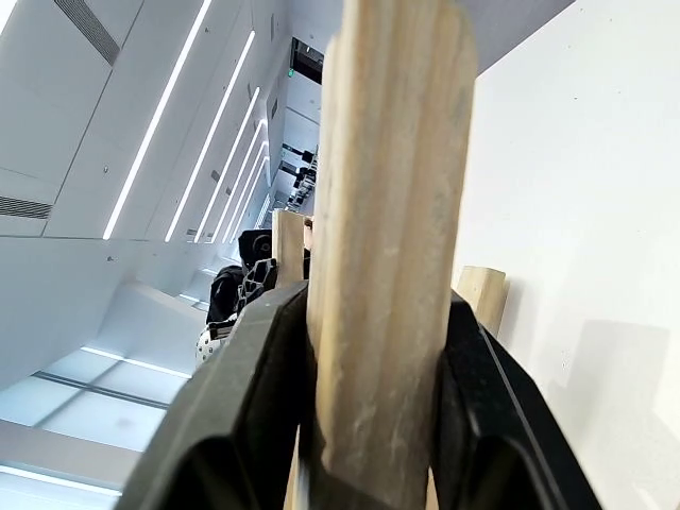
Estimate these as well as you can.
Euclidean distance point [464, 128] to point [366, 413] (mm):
59
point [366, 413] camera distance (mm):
61
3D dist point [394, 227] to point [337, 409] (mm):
36
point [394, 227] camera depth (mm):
60
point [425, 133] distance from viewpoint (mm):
61
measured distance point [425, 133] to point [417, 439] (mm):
59
